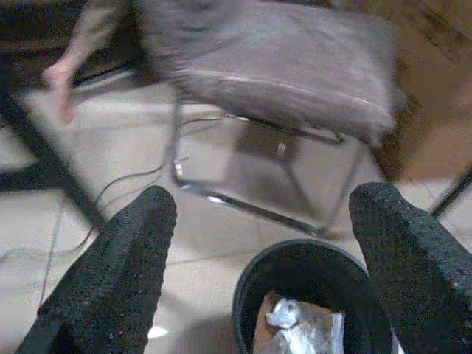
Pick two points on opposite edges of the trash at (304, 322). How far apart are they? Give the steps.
Real size ≈ 16.0 cm
Edge pixels: (257, 322), (343, 322)
Size in the image = 343 − 257 = 86 px
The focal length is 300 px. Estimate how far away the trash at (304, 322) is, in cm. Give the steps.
Depth = focal length × real size / size in the image = 300 × 16.0 / 86 = 55.8 cm
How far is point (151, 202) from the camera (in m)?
0.087
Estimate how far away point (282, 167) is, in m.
0.903
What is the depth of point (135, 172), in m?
0.868
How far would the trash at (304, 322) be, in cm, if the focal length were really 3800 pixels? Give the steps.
Depth = focal length × real size / size in the image = 3800 × 16.0 / 86 = 707.0 cm
